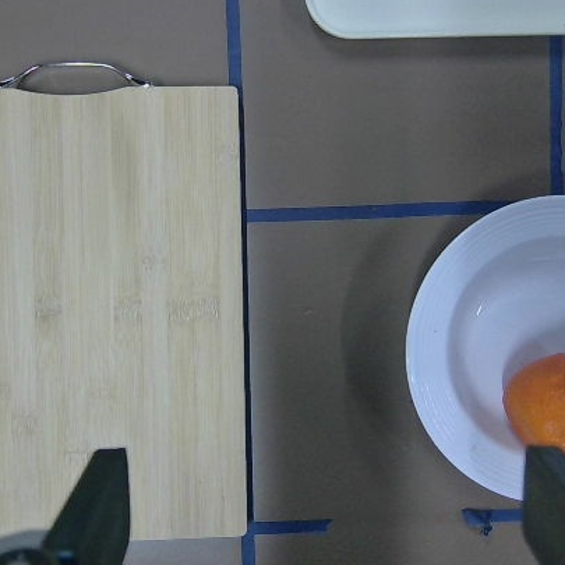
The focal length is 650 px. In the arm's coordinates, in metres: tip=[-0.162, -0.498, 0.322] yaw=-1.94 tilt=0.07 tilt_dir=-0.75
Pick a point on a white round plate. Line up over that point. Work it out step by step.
White round plate: pixel (507, 299)
Where the gripper would land: (275, 293)
Offset right in the image ≈ 0.174 m
Offset up in the image ≈ -0.007 m
Image right, in the arm's axes = (cos(yaw), sin(yaw)) = (cos(-1.94), sin(-1.94)) = (-0.361, -0.933)
Image up, in the arm's axes = (-sin(yaw), cos(yaw)) = (0.933, -0.361)
Move = offset right * image right + offset up * image up = 0.174 * (-0.361, -0.933) + (-0.007) * (0.933, -0.361) = (-0.069, -0.160) m
Target = tip + move = (-0.162, -0.498) + (-0.069, -0.160) = (-0.231, -0.658) m
Distance to move = sqrt((-0.069)^2 + (-0.160)^2) = 0.174 m
Lined up already (within 0.02 m)? 0.174 >= 0.02, so no
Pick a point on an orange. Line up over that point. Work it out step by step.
Orange: pixel (562, 403)
Where the gripper would land: (275, 293)
Offset right in the image ≈ 0.188 m
Offset up in the image ≈ -0.069 m
Image right, in the arm's axes = (cos(yaw), sin(yaw)) = (cos(-1.94), sin(-1.94)) = (-0.361, -0.933)
Image up, in the arm's axes = (-sin(yaw), cos(yaw)) = (0.933, -0.361)
Move = offset right * image right + offset up * image up = 0.188 * (-0.361, -0.933) + (-0.069) * (0.933, -0.361) = (-0.132, -0.150) m
Target = tip + move = (-0.162, -0.498) + (-0.132, -0.150) = (-0.294, -0.648) m
Distance to move = sqrt((-0.132)^2 + (-0.150)^2) = 0.200 m
Lined up already (within 0.02 m)? 0.200 >= 0.02, so no
